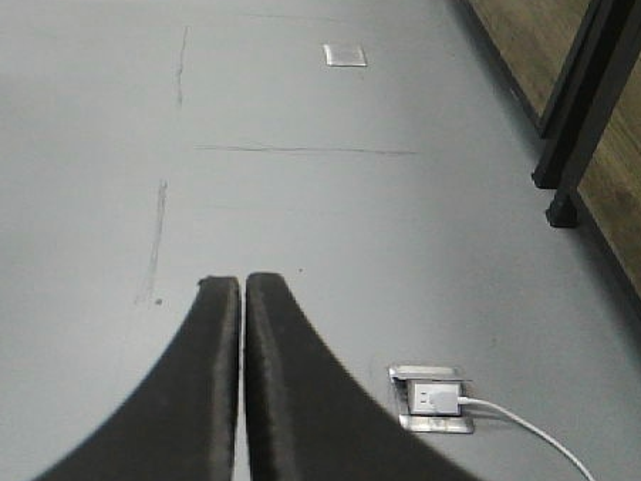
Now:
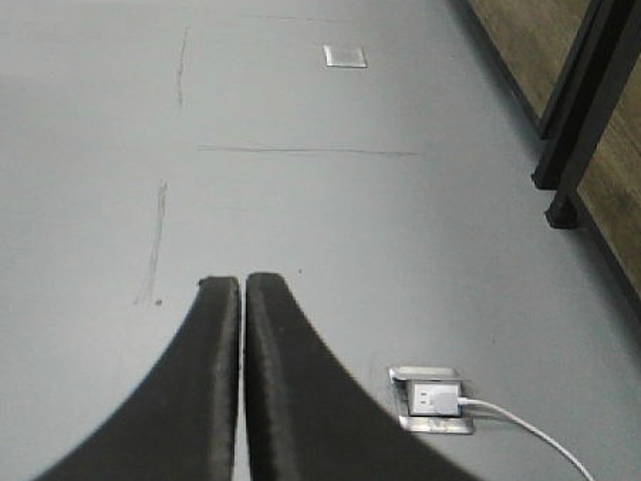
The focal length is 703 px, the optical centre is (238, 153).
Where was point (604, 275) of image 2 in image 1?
[605, 274]
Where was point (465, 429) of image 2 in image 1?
[465, 428]
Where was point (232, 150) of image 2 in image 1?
[232, 149]
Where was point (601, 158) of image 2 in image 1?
[602, 157]
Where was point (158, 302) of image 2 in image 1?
[158, 302]
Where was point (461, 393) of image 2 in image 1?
[461, 392]
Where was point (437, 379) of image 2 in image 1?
[437, 378]
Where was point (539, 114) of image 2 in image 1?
[539, 113]
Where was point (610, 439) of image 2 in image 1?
[610, 438]
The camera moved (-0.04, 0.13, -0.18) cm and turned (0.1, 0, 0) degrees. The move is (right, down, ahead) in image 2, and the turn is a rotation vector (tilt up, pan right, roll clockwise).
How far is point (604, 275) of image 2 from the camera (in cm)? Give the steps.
Same point in image 1: (605, 274)
Lens distortion: small
With the camera's turn undone = (605, 274) rotated by (-0.1, 0, 0) degrees = (605, 275)
Parallax in x = 605 - 604 = 1 px, too small to triangulate
Depth by eye ≈ 141.2 cm
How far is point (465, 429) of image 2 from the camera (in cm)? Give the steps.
Same point in image 1: (465, 428)
Lens distortion: small
With the camera's turn undone = (465, 428) rotated by (-0.1, 0, 0) degrees = (465, 429)
Parallax in x = 465 - 465 = 0 px, too small to triangulate
Depth by eye ≈ 111.7 cm
